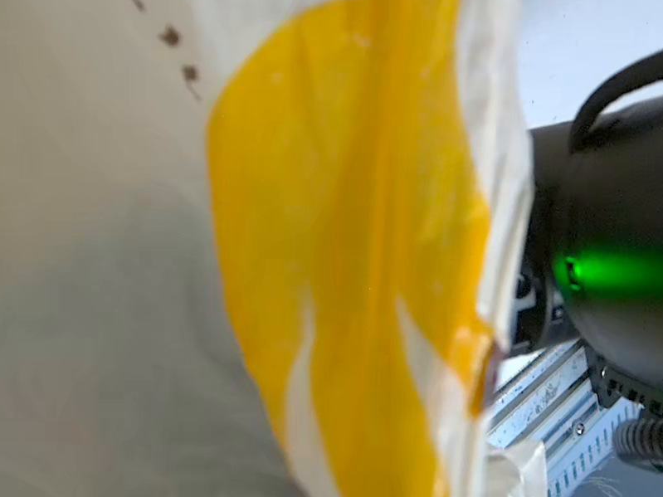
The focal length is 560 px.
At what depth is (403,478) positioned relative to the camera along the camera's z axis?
6.8cm

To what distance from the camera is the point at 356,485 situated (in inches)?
2.81

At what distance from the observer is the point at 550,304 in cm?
11.7

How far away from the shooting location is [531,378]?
0.420m
